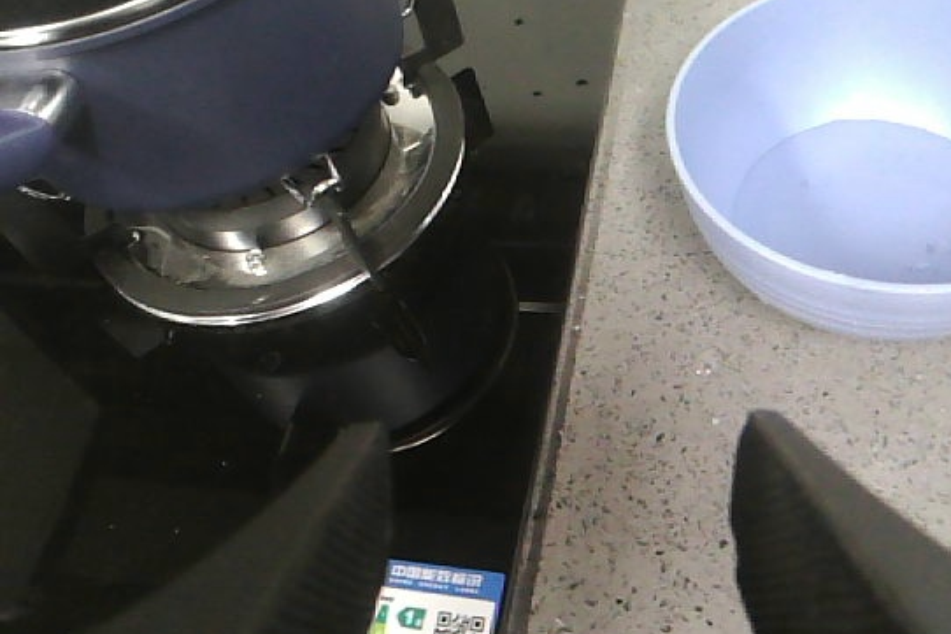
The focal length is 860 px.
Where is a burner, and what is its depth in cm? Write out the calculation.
Position in the image: (264, 255)
Opposite edges: (123, 294), (463, 144)
Apparent span = √((463 - 123)² + (294 - 144)²) = 372 px
True span ≈ 15.9 cm
Depth = focal length × true span / apparent span = 860 × 15.9 / 372 = 36.8 cm
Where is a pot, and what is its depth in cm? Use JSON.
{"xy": [200, 13], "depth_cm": 25.8}
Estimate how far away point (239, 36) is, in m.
0.271
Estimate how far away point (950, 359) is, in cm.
30.8
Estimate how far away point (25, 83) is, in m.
0.257
